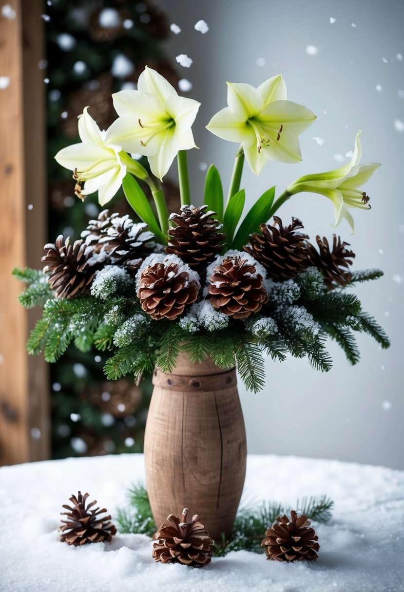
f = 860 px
**Tell me how long the rustic wooden vase at (196, 444) is, end to end. (in metres)**
0.245 meters

**gripper aperture needed for the pine cone at (195, 236), in metres?**
0.069 meters

**distance from camera to the rustic wooden vase at (196, 444), in metres?**
1.115 meters

**Can the hand, opened 0.3 meters, get around the rustic wooden vase at (196, 444)? Return a boolean.**
true

**length the floral arrangement at (201, 245) please
(in metres)**
0.471 meters

